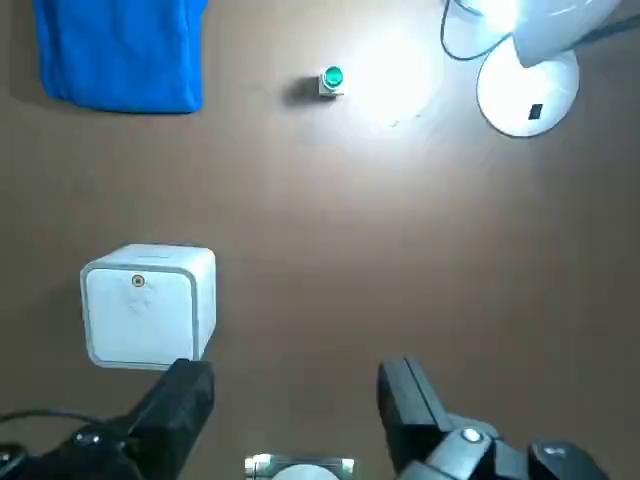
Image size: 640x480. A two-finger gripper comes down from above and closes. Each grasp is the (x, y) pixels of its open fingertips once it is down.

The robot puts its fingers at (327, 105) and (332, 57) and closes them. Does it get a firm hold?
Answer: Yes

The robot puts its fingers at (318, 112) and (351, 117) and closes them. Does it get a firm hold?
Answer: No

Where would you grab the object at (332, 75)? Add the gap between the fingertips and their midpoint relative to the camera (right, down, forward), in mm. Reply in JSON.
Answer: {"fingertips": [[311, 82], [352, 82]], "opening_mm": 53, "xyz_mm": [12, -210, 498]}

